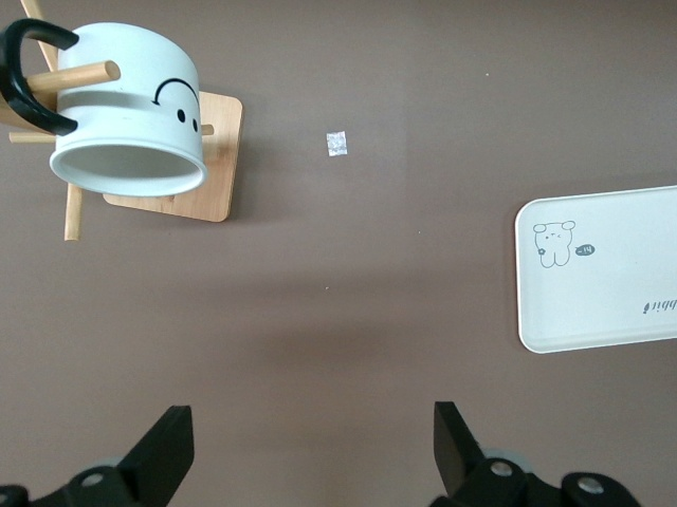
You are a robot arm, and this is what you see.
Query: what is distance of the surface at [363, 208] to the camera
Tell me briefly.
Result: Along the camera's viewing axis, the surface at [363, 208] is 0.553m out.
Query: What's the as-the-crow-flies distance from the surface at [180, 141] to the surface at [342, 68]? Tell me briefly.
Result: Between the surface at [180, 141] and the surface at [342, 68], the distance is 0.331m.
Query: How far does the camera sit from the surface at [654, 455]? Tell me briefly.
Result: The surface at [654, 455] lies at roughly 0.619m from the camera.
